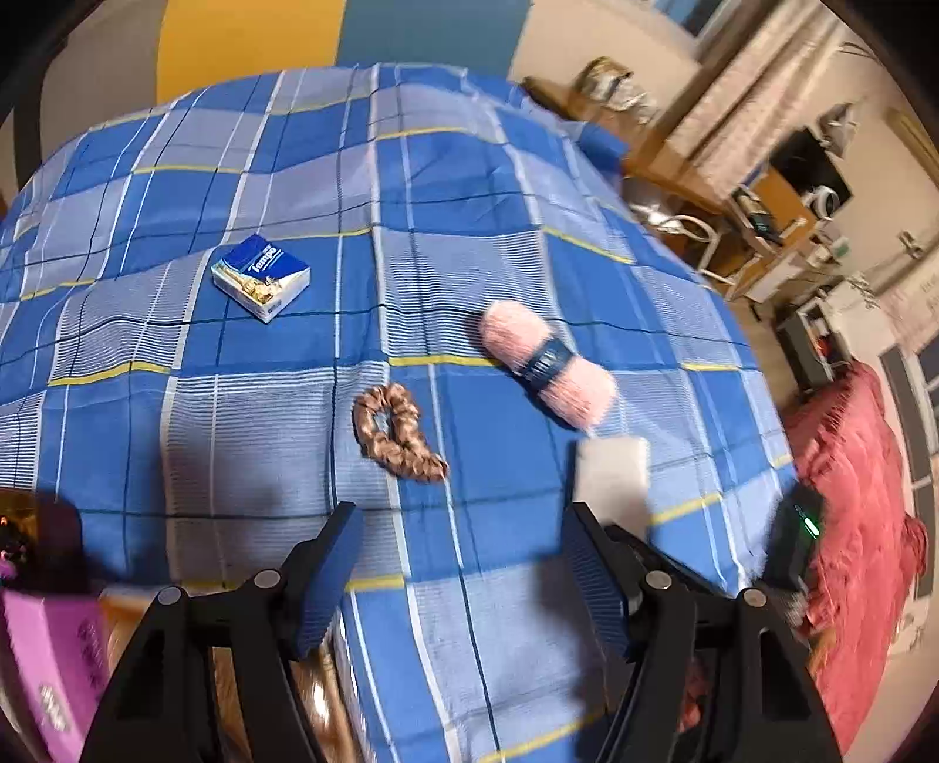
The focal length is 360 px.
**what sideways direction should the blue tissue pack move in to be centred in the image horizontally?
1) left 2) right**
2) right

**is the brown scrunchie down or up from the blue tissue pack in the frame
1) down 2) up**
1) down

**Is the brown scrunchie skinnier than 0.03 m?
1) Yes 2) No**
2) No

